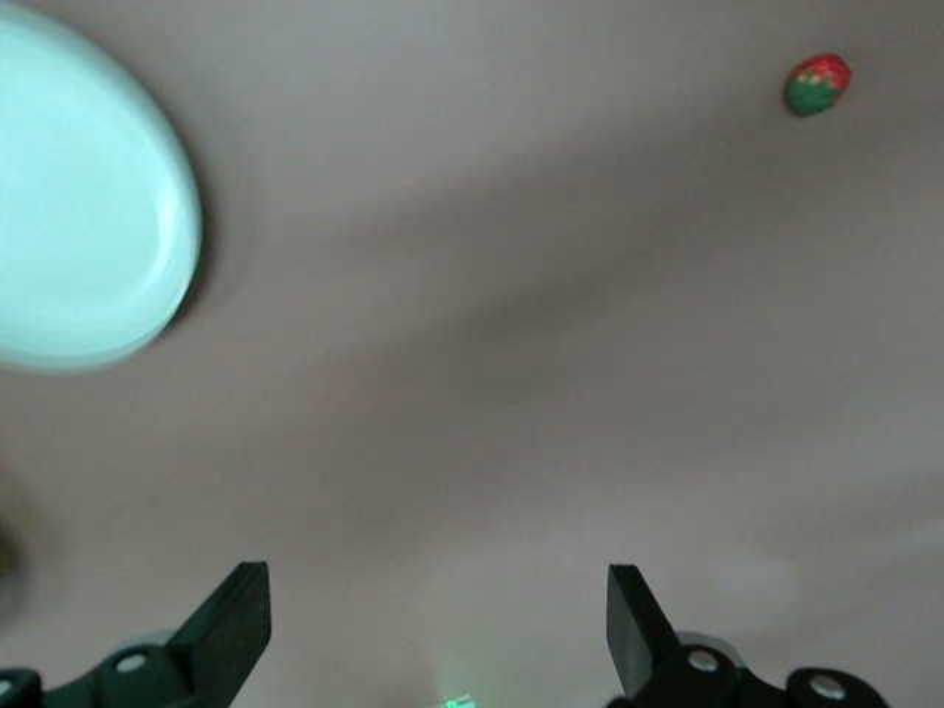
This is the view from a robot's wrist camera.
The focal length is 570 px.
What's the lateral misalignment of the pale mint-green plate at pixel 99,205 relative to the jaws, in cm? Probably 22.0cm left.
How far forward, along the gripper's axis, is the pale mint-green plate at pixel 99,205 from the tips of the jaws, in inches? Roughly 7.6in.
